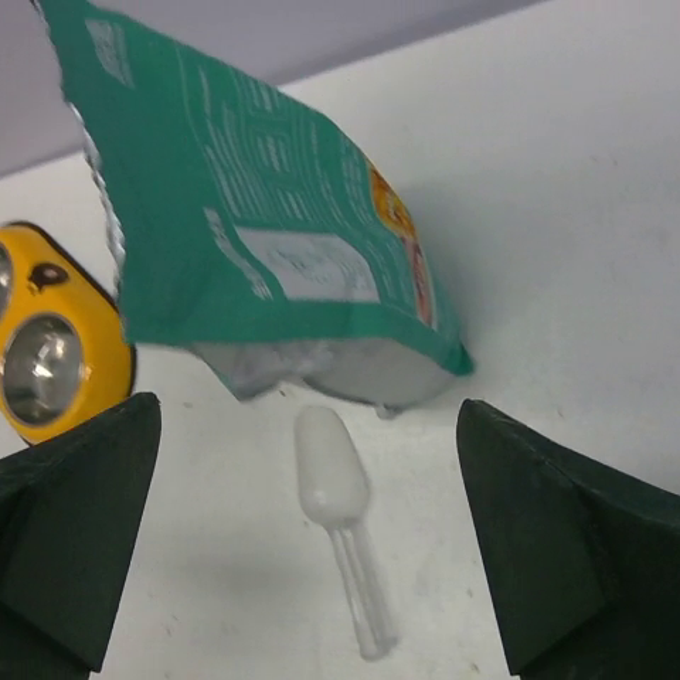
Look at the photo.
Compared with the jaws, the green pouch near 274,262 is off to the left.
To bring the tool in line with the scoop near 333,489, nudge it right.
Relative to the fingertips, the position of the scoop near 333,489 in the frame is lower.
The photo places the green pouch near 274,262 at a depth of 261 millimetres.
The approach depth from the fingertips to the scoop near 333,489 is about 144 millimetres.
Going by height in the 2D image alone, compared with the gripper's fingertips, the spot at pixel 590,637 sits lower.
